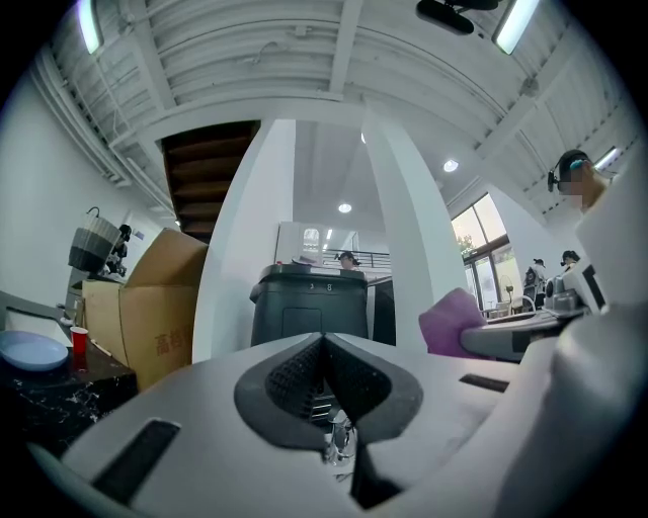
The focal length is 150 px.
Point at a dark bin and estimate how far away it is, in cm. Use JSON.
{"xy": [309, 308], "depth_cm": 60.9}
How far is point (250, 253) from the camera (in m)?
0.926
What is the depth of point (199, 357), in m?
0.455
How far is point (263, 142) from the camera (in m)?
0.898
